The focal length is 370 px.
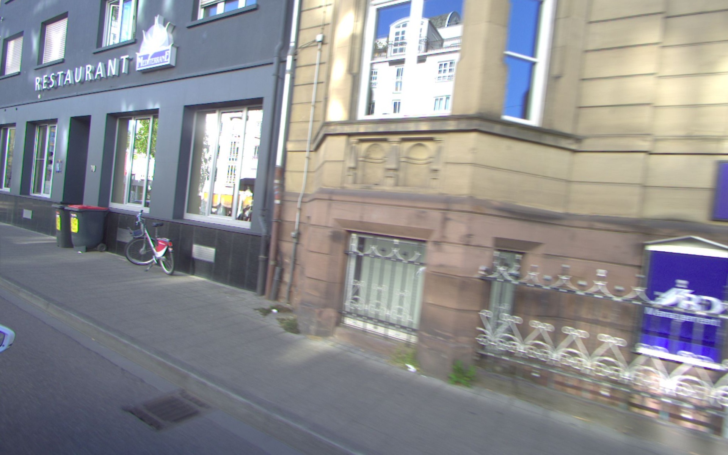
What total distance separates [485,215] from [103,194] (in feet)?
32.9

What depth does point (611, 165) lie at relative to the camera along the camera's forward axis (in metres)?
4.00

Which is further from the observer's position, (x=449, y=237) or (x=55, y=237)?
(x=55, y=237)

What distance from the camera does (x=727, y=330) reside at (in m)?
3.00

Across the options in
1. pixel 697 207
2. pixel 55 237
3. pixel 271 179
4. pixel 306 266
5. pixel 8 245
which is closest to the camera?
pixel 697 207

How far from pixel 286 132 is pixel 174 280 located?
334cm

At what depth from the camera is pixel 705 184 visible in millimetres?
3691

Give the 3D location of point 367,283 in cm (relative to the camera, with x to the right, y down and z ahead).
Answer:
(3, 66, 553)

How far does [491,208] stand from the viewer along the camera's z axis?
3819 mm

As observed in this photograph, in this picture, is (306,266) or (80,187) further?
(80,187)

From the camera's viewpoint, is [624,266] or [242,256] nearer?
[624,266]

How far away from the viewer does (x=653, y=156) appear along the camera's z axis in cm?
391

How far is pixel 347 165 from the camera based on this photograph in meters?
4.64

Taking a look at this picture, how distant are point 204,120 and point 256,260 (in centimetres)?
391

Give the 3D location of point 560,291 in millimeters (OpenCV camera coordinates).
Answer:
(1809, 473, 3465)

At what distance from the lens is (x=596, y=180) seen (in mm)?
4071

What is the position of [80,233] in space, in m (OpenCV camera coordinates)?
(-6.64, -0.09, 8.71)

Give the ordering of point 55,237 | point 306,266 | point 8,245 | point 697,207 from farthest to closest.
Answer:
point 55,237 > point 8,245 > point 306,266 > point 697,207

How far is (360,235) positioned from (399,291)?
1042 mm

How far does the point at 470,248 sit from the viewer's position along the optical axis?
3799mm

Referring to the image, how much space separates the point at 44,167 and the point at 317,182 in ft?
39.0

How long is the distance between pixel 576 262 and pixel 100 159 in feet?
36.0

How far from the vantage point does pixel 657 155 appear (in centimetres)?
389
